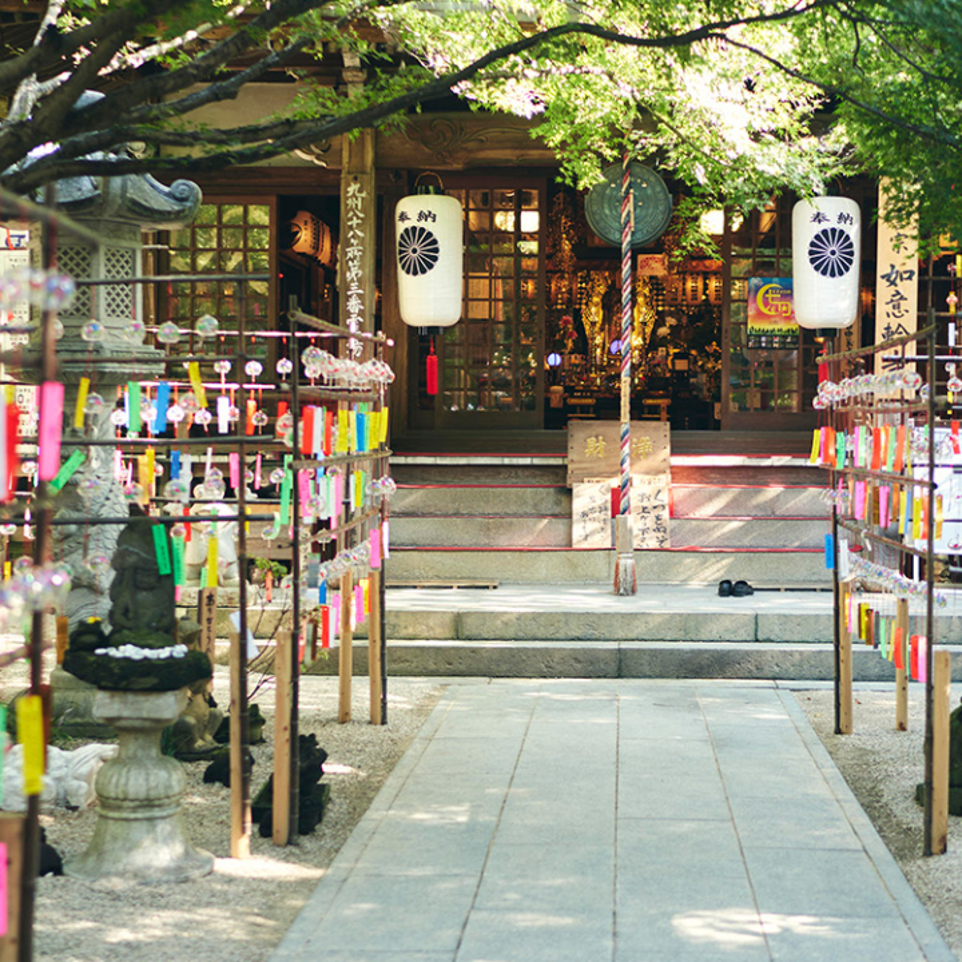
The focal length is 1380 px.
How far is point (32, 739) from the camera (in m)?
3.744
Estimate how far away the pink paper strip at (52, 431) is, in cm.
383.7
